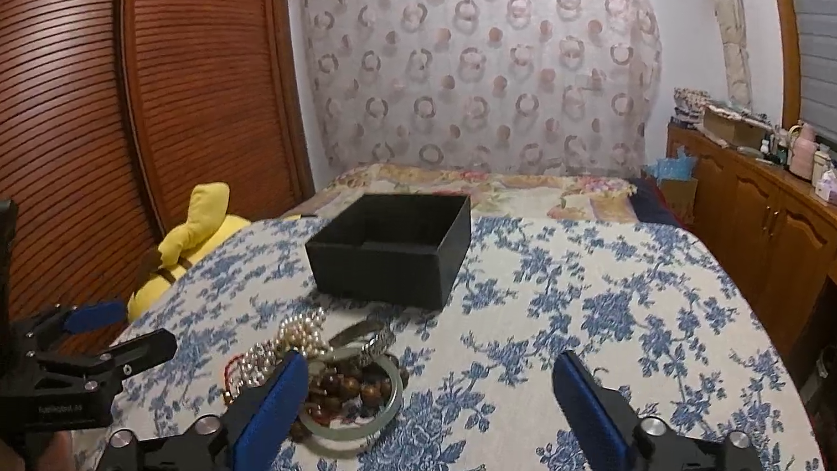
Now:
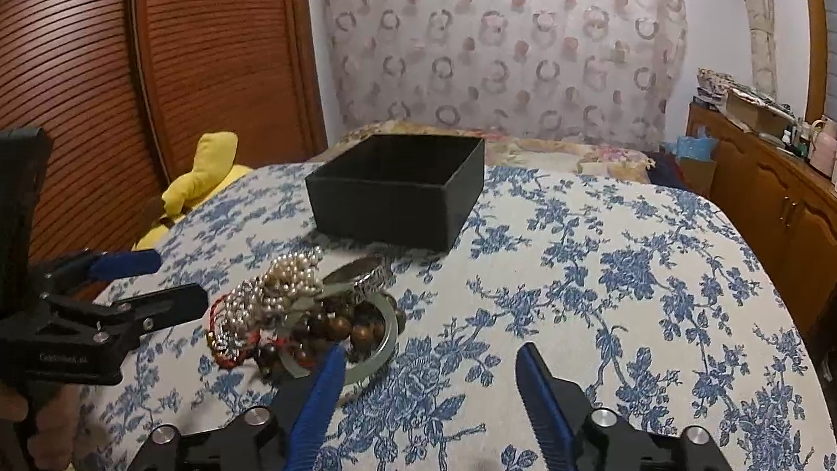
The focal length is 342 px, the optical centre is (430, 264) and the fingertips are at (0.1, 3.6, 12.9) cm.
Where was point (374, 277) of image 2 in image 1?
[378, 341]
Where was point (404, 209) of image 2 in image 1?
[399, 274]
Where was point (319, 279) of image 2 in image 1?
[325, 341]
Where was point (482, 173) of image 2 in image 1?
[469, 228]
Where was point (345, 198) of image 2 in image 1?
[344, 262]
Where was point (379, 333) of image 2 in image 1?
[386, 391]
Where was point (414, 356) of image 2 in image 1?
[418, 408]
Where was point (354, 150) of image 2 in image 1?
[348, 213]
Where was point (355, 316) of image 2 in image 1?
[362, 376]
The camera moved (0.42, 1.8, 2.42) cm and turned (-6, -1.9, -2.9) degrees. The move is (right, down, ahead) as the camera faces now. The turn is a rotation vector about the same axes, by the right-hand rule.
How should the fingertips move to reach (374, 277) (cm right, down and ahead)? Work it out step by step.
Same point in image 1: (378, 341)
Lens distortion: too large to triangulate
Estimated depth ≈ 19.7 cm
Right of the camera = (x - centre x) * depth / focal length = (374 - 430) * 19.7 / 342 = -3.2 cm
Down from the camera = (y - centre y) * depth / focal length = (277 - 264) * 19.7 / 342 = 0.7 cm
Offset = (right, down, depth) - fingertips = (-3.2, 0.7, 19.7) - (0.1, 3.6, 12.9) = (-3.3, -2.9, 6.8) cm
Would the fingertips close on that exact spot? no
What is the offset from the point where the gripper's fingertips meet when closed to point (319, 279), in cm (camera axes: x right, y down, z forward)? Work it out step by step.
Same point in image 1: (325, 341)
Lens distortion: too large to triangulate
Estimated depth ≈ 25.0 cm
Right of the camera ≈ -8.5 cm
Down from the camera ≈ 1.1 cm
Offset = (right, down, depth) - fingertips = (-8.5, 1.1, 25.0) - (0.1, 3.6, 12.9) = (-8.6, -2.5, 12.1) cm
Would the fingertips close on that exact spot? no
